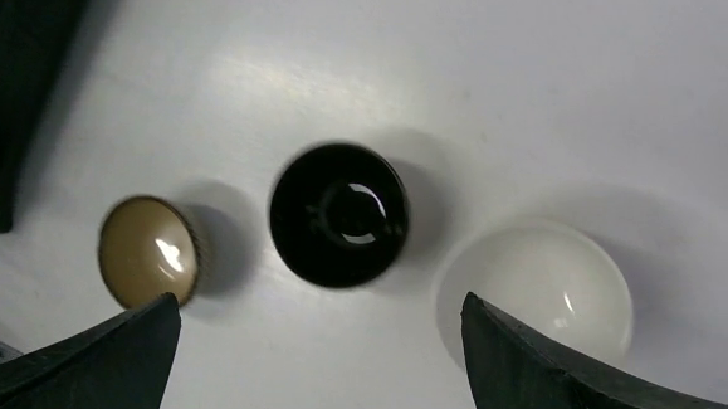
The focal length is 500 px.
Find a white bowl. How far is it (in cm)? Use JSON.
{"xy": [536, 268], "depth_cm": 35.3}
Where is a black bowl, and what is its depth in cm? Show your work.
Pixel: (338, 205)
Edge pixels: (338, 144), (338, 287)
Apparent size = 287 - 144 = 143 px
True size: about 10.9 cm
Depth = focal length * true size / apparent size = 500 * 10.9 / 143 = 38.1 cm
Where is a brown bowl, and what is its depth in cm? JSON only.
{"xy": [151, 246], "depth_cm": 48.6}
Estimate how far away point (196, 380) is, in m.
0.512
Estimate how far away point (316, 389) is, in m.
0.464
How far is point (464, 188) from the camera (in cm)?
39.4
